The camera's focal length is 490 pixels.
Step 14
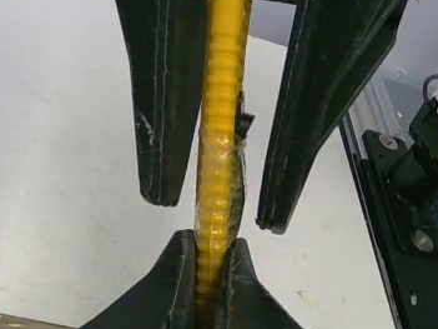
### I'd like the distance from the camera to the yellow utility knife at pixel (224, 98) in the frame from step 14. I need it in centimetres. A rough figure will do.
12

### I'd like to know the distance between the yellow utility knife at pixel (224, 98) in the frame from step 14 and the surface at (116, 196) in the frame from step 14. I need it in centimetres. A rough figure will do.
37

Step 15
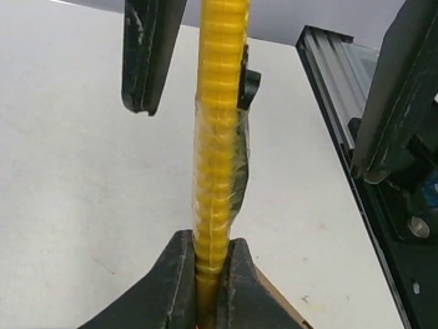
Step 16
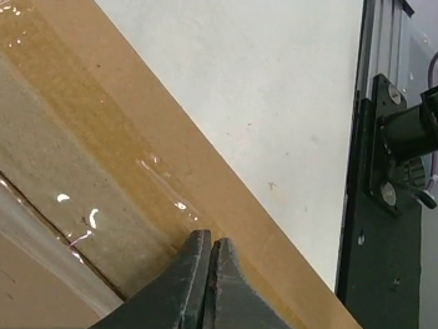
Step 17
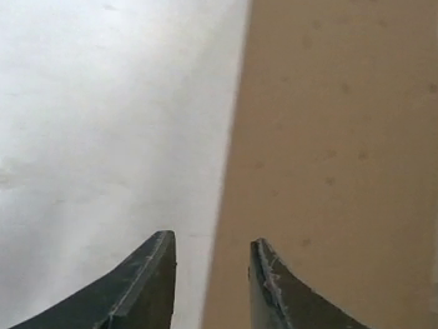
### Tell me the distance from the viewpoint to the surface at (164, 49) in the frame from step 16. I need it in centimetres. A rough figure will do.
42

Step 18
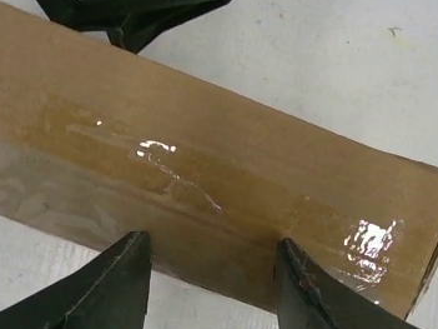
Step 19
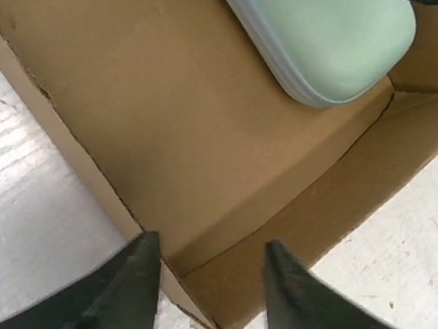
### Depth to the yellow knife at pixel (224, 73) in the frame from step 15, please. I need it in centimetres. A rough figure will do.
10

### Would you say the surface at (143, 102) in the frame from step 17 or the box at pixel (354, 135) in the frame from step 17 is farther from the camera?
surface at (143, 102) in the frame from step 17

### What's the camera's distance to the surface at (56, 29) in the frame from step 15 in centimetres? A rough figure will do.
61

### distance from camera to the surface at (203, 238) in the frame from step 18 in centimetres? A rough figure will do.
15

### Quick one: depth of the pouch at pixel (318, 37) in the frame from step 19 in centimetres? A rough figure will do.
22

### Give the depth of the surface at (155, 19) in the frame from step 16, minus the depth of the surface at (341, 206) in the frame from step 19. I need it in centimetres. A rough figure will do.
20

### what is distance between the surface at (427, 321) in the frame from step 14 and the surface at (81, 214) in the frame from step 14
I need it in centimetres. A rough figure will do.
37

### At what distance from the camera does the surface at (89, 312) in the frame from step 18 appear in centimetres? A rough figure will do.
9

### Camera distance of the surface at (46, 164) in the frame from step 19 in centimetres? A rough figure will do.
22

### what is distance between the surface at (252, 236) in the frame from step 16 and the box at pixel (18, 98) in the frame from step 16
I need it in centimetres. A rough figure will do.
9

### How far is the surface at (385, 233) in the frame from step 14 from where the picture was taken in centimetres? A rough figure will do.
57

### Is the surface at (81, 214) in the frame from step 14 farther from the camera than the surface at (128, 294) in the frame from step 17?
Yes.

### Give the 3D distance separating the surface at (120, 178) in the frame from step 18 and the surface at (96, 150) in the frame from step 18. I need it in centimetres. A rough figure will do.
1

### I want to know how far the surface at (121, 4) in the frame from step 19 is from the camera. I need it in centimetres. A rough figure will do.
23

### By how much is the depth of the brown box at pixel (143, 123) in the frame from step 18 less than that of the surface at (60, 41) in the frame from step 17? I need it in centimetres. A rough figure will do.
12

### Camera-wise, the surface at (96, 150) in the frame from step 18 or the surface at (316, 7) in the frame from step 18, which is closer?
surface at (96, 150) in the frame from step 18

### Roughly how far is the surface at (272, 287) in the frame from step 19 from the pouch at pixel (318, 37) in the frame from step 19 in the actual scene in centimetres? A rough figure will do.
14

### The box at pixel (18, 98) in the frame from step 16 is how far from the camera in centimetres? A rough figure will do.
13

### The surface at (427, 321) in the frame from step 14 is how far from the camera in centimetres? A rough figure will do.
51

